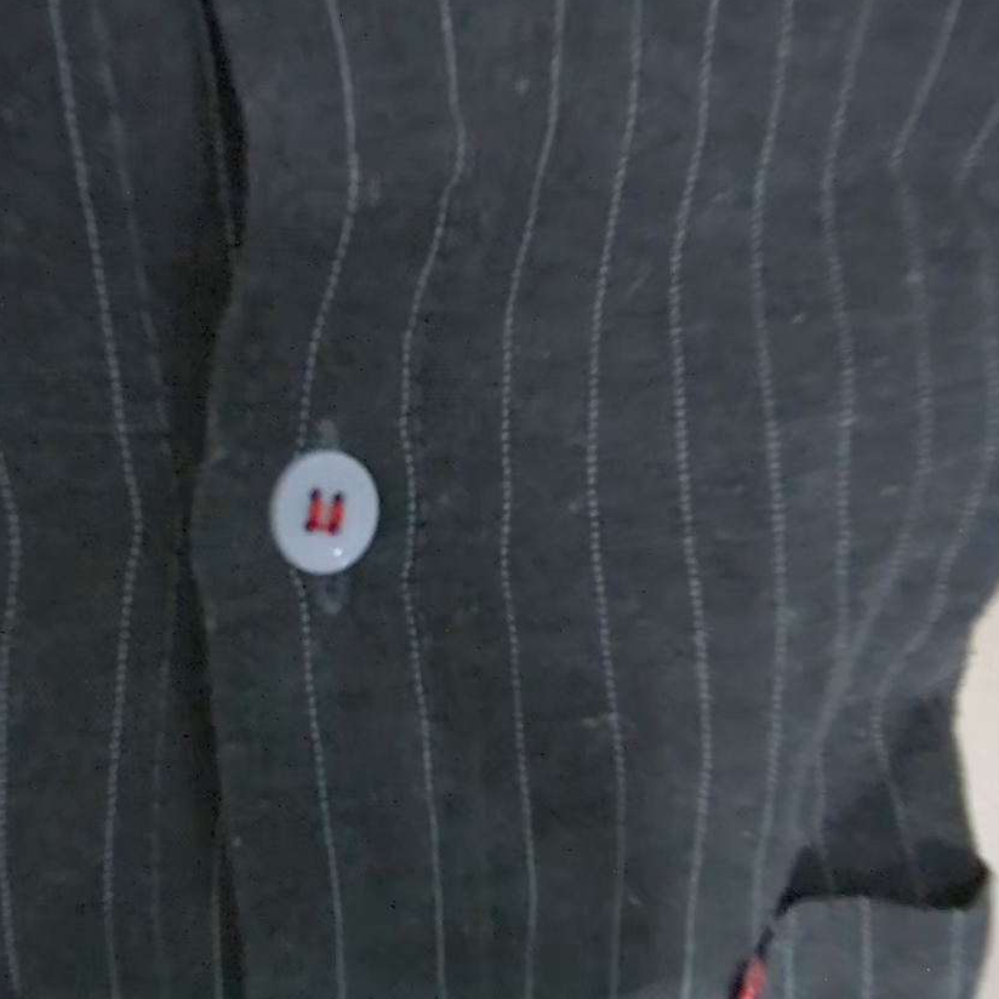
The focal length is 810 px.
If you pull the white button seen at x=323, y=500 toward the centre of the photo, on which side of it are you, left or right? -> Right
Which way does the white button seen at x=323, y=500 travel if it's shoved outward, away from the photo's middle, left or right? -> Left
